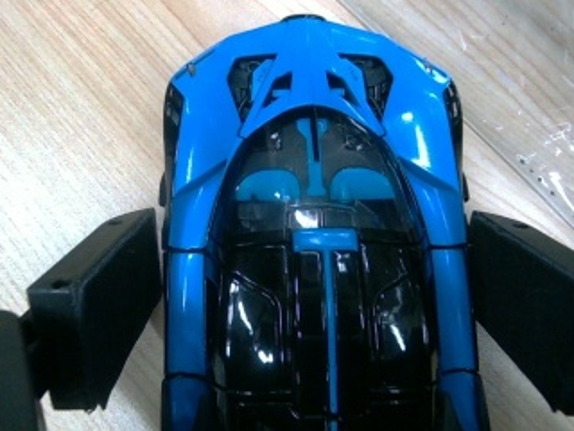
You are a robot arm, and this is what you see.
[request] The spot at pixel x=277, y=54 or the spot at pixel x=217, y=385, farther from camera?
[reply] The spot at pixel x=277, y=54.
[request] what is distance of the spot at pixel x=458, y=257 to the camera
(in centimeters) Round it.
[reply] About 8 cm.
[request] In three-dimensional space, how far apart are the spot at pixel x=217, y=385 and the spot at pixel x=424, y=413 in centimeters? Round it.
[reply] About 4 cm.
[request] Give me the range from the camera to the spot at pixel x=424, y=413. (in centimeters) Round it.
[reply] About 7 cm.
